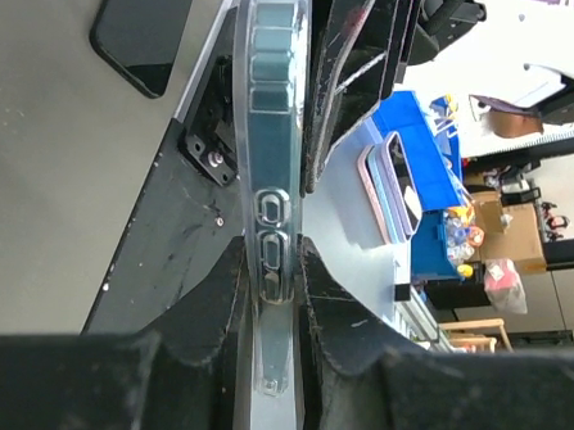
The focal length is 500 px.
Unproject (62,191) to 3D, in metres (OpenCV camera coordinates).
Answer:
(-0.135, -0.014, 0.295)

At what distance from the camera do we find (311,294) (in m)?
0.10

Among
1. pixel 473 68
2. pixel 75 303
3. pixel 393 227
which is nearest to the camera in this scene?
pixel 75 303

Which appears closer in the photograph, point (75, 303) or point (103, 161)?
point (75, 303)

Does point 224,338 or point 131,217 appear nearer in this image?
point 224,338

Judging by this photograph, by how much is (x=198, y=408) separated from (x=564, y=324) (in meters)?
5.00

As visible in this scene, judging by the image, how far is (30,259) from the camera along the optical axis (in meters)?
0.27

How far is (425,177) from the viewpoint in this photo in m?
0.95

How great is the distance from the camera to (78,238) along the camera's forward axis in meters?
0.30

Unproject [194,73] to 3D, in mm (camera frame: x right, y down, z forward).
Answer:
(-81, -124, 432)

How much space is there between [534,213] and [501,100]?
13.050ft

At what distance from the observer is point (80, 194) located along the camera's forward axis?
1.005ft

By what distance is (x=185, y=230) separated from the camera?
0.39 metres

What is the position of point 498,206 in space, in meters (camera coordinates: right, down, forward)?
(1.694, -0.076, 4.067)

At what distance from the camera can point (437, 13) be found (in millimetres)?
306

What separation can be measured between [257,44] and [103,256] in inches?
10.82

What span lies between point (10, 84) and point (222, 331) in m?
0.26

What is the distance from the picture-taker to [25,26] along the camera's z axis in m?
0.29

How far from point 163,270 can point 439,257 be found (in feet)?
8.83

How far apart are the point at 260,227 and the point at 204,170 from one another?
1.068 feet

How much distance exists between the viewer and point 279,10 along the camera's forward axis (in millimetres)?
72

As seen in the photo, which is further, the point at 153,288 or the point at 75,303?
the point at 153,288

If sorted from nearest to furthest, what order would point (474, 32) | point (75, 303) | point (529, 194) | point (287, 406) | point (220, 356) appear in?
point (220, 356) → point (75, 303) → point (474, 32) → point (287, 406) → point (529, 194)
